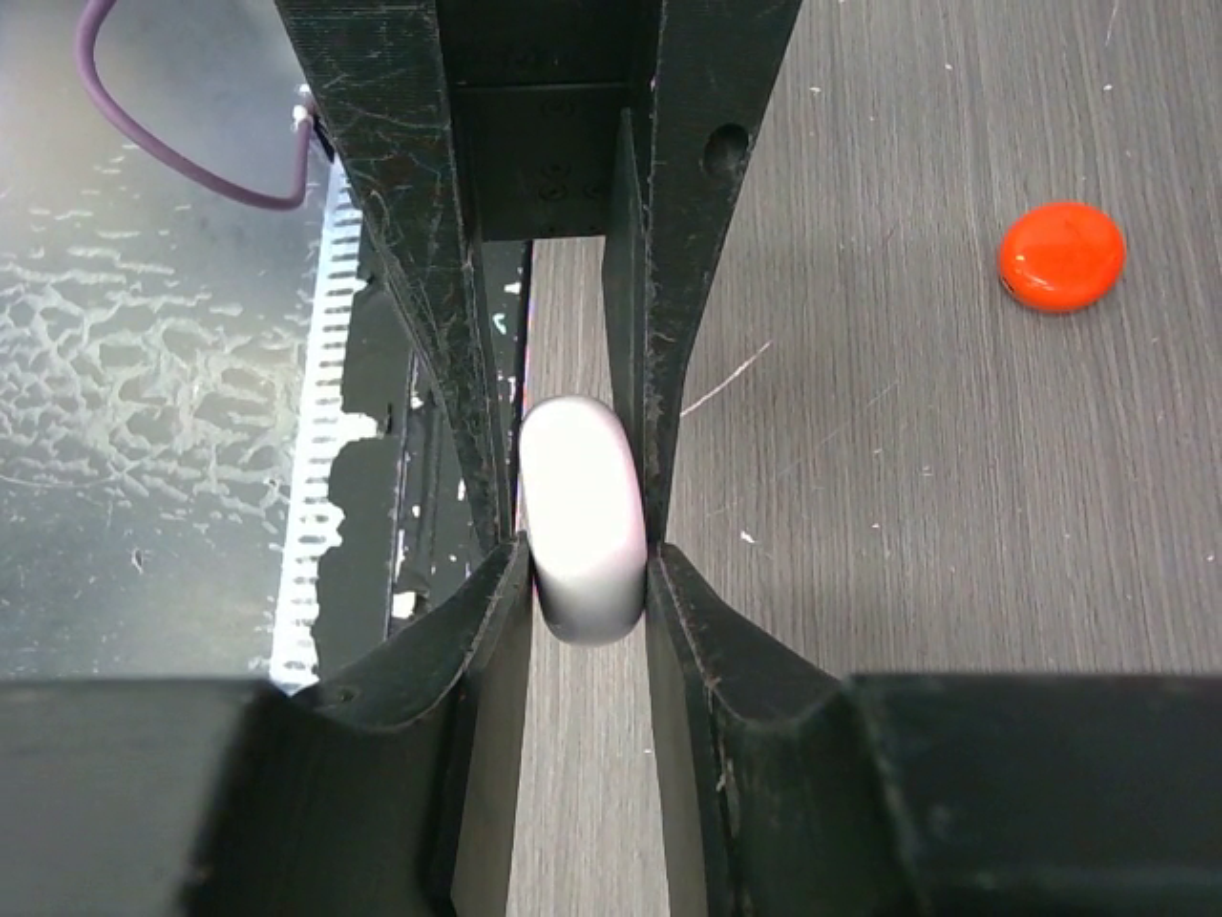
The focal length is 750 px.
real length of the white earbud (millimeters): 45
the white earbud measured width (millimeters): 20
depth to the white earbud (millimeters): 132
